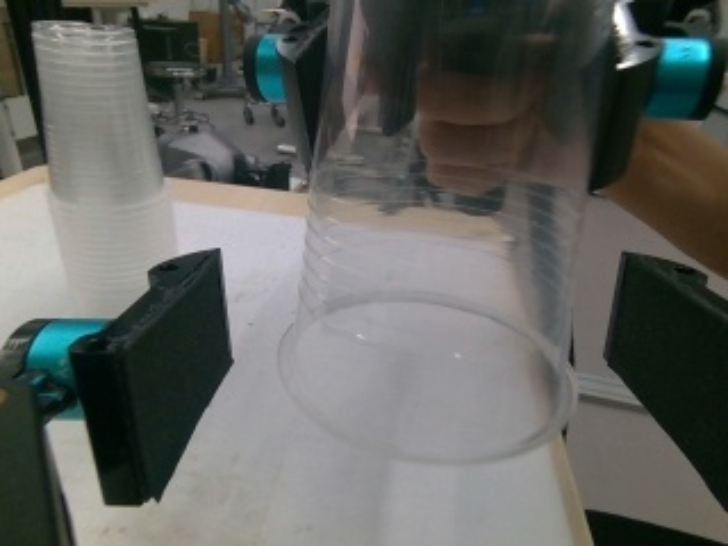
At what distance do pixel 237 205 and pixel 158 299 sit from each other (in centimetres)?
50.4

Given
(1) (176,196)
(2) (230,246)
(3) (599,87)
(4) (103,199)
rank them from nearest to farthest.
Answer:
(3) (599,87), (4) (103,199), (2) (230,246), (1) (176,196)

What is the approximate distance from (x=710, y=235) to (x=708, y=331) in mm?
275

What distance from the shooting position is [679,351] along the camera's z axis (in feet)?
0.266

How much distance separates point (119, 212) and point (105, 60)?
0.084 meters

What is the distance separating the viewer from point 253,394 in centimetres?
30.3

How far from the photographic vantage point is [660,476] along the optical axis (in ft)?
3.683

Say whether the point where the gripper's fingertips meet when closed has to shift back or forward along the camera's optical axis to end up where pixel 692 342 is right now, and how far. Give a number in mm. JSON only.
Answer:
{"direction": "back", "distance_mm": 35}

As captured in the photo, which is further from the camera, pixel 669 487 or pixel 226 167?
pixel 226 167

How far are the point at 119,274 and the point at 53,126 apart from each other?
9.2 centimetres

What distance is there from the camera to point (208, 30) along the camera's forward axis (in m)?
3.452

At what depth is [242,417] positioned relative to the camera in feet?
0.936

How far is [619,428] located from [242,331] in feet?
4.040

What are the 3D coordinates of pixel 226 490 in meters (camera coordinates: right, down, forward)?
(-0.067, 0.106, 0.241)

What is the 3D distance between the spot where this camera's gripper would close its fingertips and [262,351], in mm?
246

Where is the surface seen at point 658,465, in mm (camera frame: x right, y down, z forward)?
(704, 460, 1157)

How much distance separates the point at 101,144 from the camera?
0.909 feet

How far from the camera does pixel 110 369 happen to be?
2.48 inches

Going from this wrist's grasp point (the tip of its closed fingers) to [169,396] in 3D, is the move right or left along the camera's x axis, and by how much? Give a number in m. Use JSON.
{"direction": "left", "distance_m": 0.041}

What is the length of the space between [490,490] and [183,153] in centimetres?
175.6

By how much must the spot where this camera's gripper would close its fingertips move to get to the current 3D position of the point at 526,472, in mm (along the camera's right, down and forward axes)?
(76, 100, 150)

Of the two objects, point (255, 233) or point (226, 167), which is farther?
point (226, 167)

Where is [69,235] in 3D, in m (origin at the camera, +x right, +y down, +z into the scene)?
(-0.176, -0.022, 0.297)

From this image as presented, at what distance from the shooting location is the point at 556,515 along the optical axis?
24.2 cm

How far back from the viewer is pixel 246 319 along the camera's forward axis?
0.371 m

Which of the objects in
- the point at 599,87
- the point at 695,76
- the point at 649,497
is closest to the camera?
the point at 599,87
